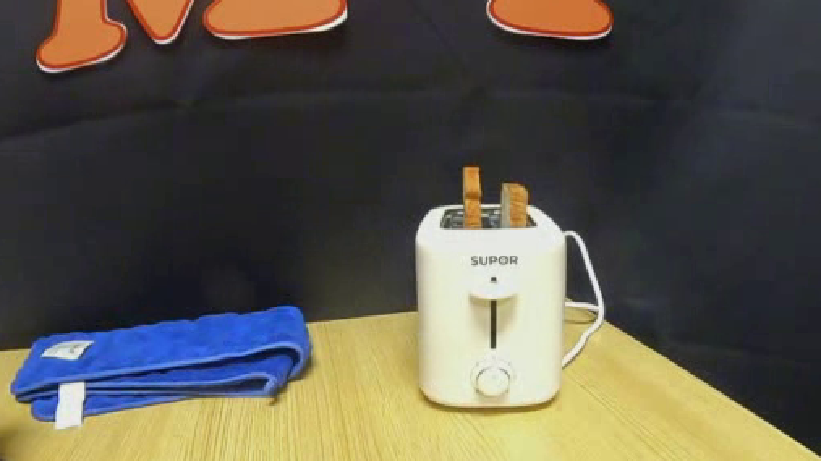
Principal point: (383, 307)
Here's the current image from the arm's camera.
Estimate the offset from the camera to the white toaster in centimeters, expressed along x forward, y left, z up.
(40.4, -8.6, 3.2)
